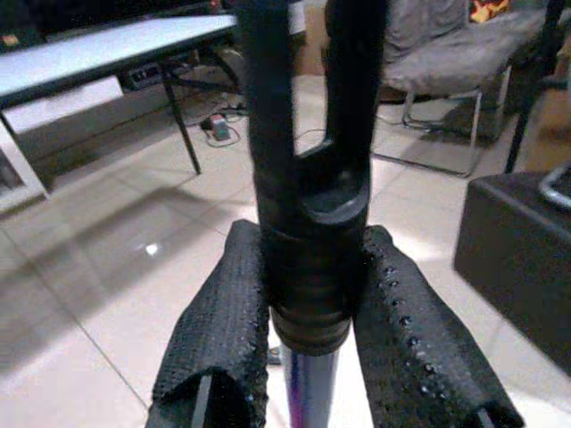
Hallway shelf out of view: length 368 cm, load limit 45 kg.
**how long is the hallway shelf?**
The hallway shelf is 368 cm long.

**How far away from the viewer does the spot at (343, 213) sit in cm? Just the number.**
6.7

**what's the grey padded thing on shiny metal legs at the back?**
a chair

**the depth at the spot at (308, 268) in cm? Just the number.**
7.3

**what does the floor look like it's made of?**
It looks like glossy pale tiles.

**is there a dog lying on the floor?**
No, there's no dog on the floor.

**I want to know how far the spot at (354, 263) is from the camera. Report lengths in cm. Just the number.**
7.6

